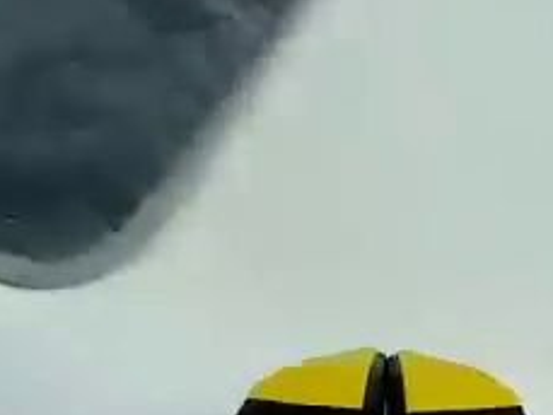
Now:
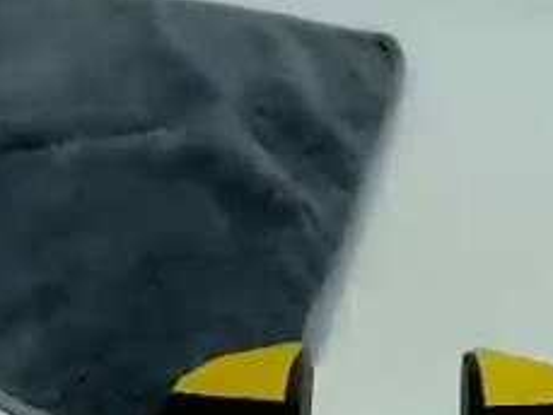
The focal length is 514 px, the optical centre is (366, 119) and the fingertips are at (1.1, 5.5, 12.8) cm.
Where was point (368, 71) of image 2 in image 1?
out of view
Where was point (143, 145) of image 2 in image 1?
out of view
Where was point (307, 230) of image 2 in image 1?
[223, 38]
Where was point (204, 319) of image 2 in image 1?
[95, 106]
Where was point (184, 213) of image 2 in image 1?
[95, 19]
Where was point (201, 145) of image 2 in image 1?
out of view
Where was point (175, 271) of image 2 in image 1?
[74, 69]
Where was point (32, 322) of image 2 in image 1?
out of view
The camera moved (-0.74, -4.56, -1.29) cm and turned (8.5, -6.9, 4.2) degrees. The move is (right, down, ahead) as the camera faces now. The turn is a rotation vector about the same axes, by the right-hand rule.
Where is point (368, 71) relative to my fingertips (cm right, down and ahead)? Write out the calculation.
Match in image 1: out of view, so can't triangulate
Depth by eye ≈ 34.3 cm
Right of the camera = (x − centre x) × depth / focal length = (368 − 366) × 34.3 / 514 = 0.1 cm
Down from the camera = (y − centre y) × depth / focal length = (71 − 119) × 34.3 / 514 = -3.2 cm
Offset = (right, down, depth) − fingertips = (0.1, -3.2, 34.3) − (1.1, 5.5, 12.8) = (-1.0, -8.7, 21.5) cm
Between the fingers? no
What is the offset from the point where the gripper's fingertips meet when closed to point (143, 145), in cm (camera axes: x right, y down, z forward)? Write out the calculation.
Match in image 1: out of view, so can't triangulate
Depth by eye ≈ 24.2 cm
Right of the camera ≈ -11.3 cm
Down from the camera ≈ 1.4 cm
Offset = (right, down, depth) − fingertips = (-11.3, 1.4, 24.2) − (1.1, 5.5, 12.8) = (-12.4, -4.1, 11.4) cm
Between the fingers? no
